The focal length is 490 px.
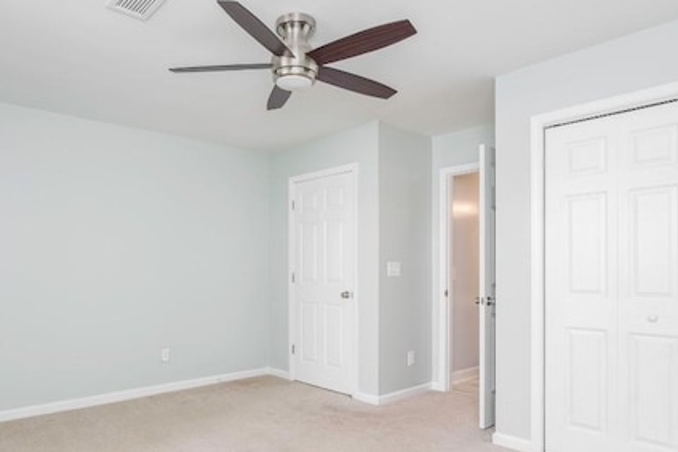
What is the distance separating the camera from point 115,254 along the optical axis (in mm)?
4228

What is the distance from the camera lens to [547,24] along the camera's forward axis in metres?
2.84

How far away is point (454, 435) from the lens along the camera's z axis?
3.48 m

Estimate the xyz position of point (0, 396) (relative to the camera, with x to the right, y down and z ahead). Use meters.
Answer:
(-2.64, 1.33, 3.49)

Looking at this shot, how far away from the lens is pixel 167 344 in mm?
4502

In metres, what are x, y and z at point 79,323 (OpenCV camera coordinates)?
(-2.23, 0.84, 3.95)

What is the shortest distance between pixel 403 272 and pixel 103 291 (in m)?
2.75

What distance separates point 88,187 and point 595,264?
12.7 feet

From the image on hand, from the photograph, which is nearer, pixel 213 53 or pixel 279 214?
pixel 213 53

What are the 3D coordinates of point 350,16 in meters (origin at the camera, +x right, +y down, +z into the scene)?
(0.05, -1.06, 2.60)

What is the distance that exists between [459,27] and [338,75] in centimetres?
73

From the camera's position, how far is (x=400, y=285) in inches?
181

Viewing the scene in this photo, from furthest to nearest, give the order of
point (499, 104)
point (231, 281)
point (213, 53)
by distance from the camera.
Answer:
point (231, 281), point (499, 104), point (213, 53)

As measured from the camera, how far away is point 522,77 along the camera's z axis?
3.40 metres

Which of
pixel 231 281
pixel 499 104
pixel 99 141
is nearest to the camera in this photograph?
pixel 499 104

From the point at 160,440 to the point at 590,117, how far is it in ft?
11.3

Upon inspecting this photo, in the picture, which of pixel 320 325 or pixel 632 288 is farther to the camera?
pixel 320 325

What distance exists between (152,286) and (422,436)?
272 cm

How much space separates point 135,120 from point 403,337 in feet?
10.2

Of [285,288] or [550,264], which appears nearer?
[550,264]

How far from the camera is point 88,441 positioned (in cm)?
312

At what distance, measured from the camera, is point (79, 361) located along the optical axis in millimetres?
3918

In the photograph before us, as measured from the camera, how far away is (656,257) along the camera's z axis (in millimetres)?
2882
